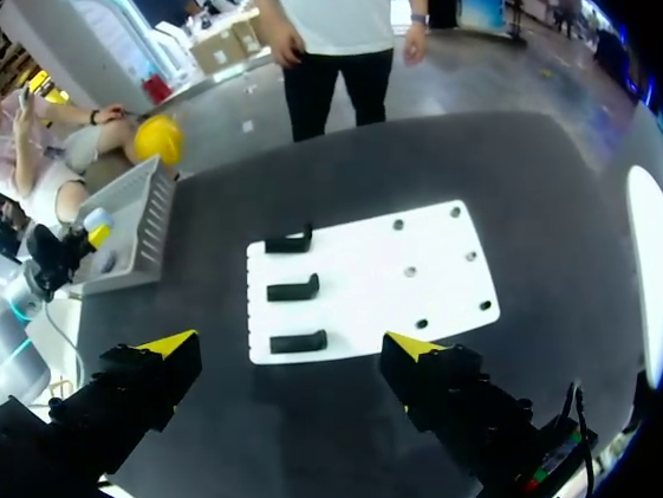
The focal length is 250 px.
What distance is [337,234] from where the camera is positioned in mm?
311

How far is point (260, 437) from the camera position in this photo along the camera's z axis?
0.226 metres

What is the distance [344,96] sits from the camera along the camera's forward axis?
5.172 ft

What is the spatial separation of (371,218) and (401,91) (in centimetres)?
163.0

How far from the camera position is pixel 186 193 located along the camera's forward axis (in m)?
0.406

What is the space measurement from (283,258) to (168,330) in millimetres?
209

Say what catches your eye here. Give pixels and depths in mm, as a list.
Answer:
- black counter (327,447): 213 mm
- box (144,209): 310 mm
- white board (375,275): 282 mm
- small pale case (98,220): 270 mm

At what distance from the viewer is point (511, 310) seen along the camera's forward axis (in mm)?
236

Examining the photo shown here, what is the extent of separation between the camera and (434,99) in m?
1.382

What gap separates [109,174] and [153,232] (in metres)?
0.723

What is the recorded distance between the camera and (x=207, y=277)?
324 mm

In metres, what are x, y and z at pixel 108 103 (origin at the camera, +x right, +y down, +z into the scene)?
(-2.602, -1.796, 1.693)

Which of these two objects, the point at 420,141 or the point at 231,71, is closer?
the point at 420,141

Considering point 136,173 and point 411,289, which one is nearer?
point 411,289

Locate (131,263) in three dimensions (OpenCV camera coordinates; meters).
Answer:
(-0.281, 0.021, 0.272)

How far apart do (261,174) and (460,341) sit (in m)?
0.369

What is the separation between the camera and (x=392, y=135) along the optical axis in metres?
0.370

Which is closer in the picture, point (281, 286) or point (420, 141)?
point (281, 286)
